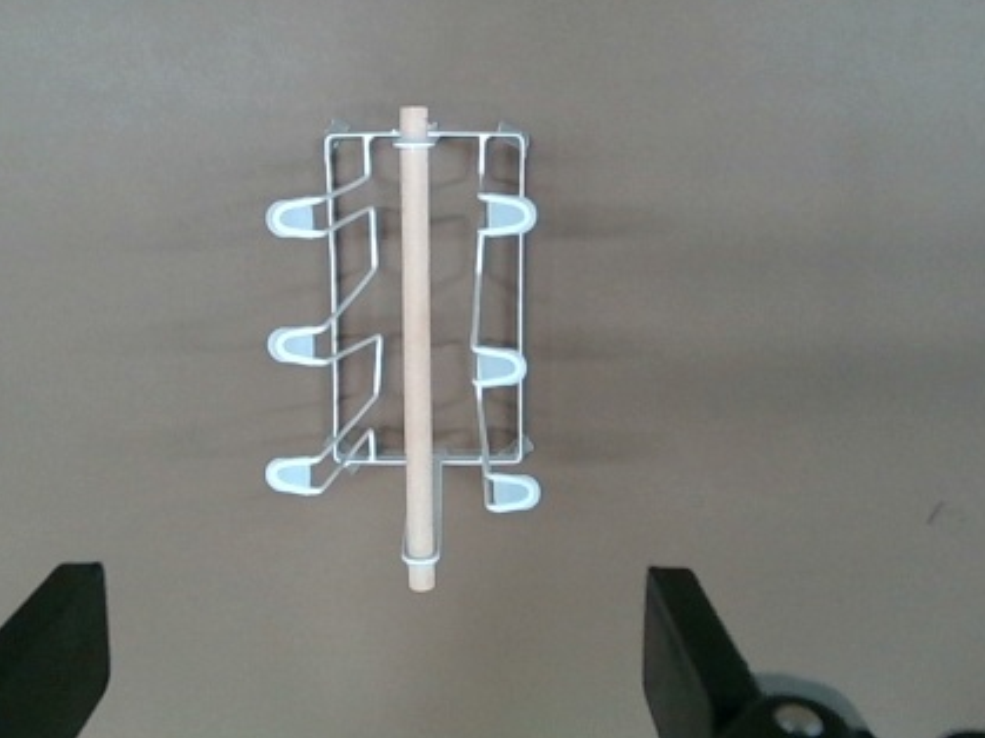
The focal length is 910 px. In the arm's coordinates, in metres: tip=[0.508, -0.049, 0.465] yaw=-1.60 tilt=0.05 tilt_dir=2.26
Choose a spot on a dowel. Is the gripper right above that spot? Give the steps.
Dowel: at (412, 116)
Spot straight below the gripper: (442, 288)
Error right in the image ≈ -0.008 m
Error up in the image ≈ 0.107 m
Image right, in the arm's axes = (cos(yaw), sin(yaw)) = (cos(-1.60), sin(-1.60)) = (-0.029, -1.000)
Image up, in the arm's axes = (-sin(yaw), cos(yaw)) = (1.000, -0.029)
Move = error right × image right + error up × image up = -0.008 × (-0.029, -1.000) + 0.107 × (1.000, -0.029) = (0.107, 0.005) m
Target = tip + move = (0.508, -0.049) + (0.107, 0.005) = (0.615, -0.044) m
Length of the move = √(0.107² + 0.005²) = 0.107 m
Lined up (within 0.02 m)? 0.107 ≥ 0.02, so no
